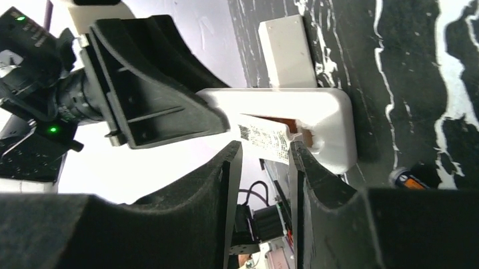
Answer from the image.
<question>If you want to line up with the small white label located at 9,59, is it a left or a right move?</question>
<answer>left</answer>
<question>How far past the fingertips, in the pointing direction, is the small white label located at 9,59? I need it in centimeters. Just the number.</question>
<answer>10.1</answer>
